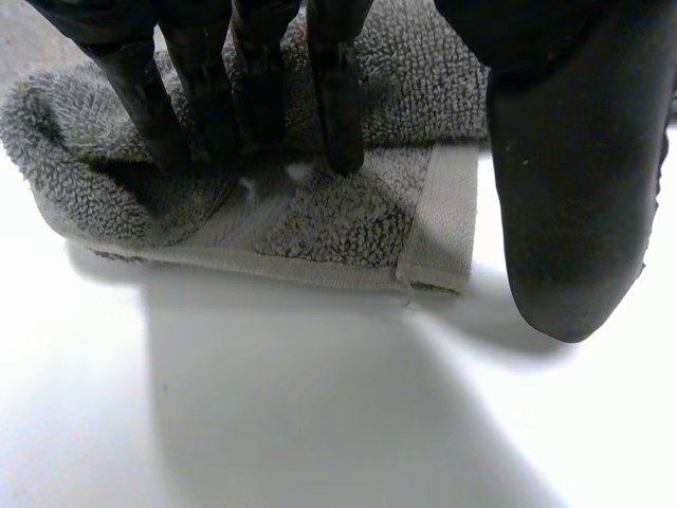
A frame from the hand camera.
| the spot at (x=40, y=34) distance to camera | 51.8 cm |
